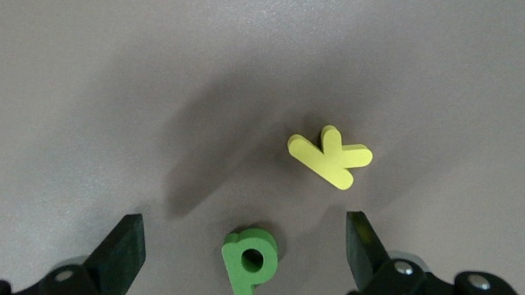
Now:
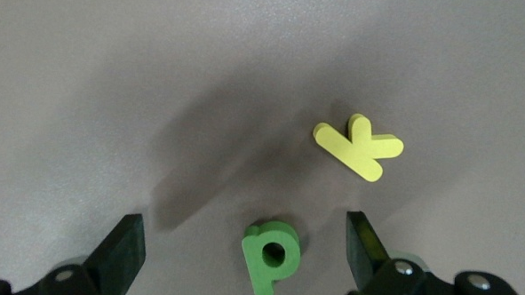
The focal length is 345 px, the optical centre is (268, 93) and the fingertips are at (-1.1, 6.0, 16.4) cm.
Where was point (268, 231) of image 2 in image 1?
[247, 238]
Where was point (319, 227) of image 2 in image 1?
[296, 233]
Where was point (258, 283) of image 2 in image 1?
[238, 287]
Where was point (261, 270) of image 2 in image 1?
[241, 275]
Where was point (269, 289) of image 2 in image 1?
[249, 293]
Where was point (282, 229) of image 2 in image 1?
[261, 236]
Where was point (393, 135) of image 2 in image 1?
[363, 145]
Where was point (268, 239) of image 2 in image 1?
[246, 246]
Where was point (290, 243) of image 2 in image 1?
[268, 250]
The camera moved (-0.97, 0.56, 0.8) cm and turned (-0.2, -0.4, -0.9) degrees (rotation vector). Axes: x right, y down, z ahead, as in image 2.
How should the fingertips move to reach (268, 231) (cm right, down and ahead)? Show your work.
Same point in image 1: (247, 238)
Lens distortion: small
Corrected for the turn = (247, 238) rotated by (0.2, 0.4, 0.9) degrees = (247, 236)
Disparity in x = 247 - 268 = -21 px
Pixels from centre = 247 - 268 = -21 px
Depth = (focal length * move right - pixels from centre * move ahead) / disparity = (345 * (-0.97) - (-21) * 0.8) / (-21) = (-334.65 - (-16.8)) / (-21) = -317.85 / (-21) = 15.1 cm
Right of the camera = (x - centre x) * depth / focal length = (268 - 268) * 15.1 / 345 = 0.0 cm
Down from the camera = (y - centre y) * depth / focal length = (231 - 93) * 15.1 / 345 = 6.0 cm
Offset = (right, down, depth) - fingertips = (0.0, 6.0, 15.1) - (-1.1, 6.0, 16.4) = (1.1, 0.0, -1.3) cm
Between the fingers? yes
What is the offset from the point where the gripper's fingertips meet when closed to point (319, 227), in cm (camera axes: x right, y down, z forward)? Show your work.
Same point in image 1: (296, 233)
Lens distortion: small
Corrected for the turn = (296, 233) rotated by (0.2, 0.4, 0.9) degrees = (296, 232)
Disparity in x = 296 - 319 = -23 px
Pixels from centre = 296 - 268 = 28 px
Depth = (focal length * move right - pixels from centre * move ahead) / disparity = (345 * (-0.97) - 28 * 0.8) / (-23) = (-334.65 - 22.4) / (-23) = -357.05 / (-23) = 15.5 cm
Right of the camera = (x - centre x) * depth / focal length = (319 - 268) * 15.5 / 345 = 2.3 cm
Down from the camera = (y - centre y) * depth / focal length = (227 - 93) * 15.5 / 345 = 6.0 cm
Offset = (right, down, depth) - fingertips = (2.3, 6.0, 15.5) - (-1.1, 6.0, 16.4) = (3.4, 0.0, -0.9) cm
Between the fingers? maybe
